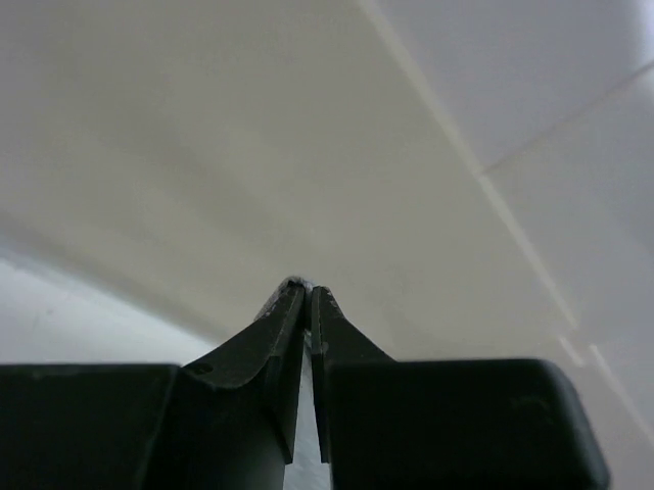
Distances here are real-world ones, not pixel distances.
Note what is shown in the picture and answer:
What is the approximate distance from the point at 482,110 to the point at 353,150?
0.557ft

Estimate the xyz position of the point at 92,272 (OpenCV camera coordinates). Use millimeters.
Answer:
(-342, 32, 597)

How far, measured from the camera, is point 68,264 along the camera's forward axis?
578 millimetres

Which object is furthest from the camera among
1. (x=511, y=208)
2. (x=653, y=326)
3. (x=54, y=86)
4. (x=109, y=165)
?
(x=653, y=326)

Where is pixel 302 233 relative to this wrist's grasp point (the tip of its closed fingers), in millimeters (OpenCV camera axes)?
(-20, -43, 445)

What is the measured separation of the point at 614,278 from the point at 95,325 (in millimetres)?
922

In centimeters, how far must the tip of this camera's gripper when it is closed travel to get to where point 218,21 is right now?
35.6

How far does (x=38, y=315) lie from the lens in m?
0.514

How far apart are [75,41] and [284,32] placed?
20.7 centimetres

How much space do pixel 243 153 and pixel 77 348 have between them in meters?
0.345

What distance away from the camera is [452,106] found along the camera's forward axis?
0.487 metres

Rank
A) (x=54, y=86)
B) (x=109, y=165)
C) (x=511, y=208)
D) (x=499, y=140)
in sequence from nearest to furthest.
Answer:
1. (x=54, y=86)
2. (x=109, y=165)
3. (x=499, y=140)
4. (x=511, y=208)

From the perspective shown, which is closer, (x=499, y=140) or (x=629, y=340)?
(x=499, y=140)

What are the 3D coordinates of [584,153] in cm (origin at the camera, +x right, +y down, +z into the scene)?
(37.7, -13.9, 56.2)

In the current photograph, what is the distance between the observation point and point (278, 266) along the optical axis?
25.13 inches

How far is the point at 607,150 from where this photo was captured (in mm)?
563

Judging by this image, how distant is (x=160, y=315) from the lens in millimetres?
668

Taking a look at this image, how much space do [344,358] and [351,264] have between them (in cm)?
57.5

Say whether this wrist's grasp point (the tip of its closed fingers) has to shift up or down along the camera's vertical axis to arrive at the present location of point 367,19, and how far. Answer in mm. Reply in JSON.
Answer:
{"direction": "up", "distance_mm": 255}

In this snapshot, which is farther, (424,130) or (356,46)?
(424,130)

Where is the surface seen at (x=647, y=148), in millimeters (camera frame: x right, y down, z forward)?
(474, -148, 570)

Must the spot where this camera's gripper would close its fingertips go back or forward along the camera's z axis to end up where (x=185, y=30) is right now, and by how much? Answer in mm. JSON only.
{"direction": "forward", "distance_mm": 244}

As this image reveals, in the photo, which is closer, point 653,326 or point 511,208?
point 511,208

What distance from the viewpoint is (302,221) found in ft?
1.899

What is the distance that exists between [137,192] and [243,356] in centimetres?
49.6

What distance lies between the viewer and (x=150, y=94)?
17.01 inches

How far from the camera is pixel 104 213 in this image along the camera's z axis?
532mm
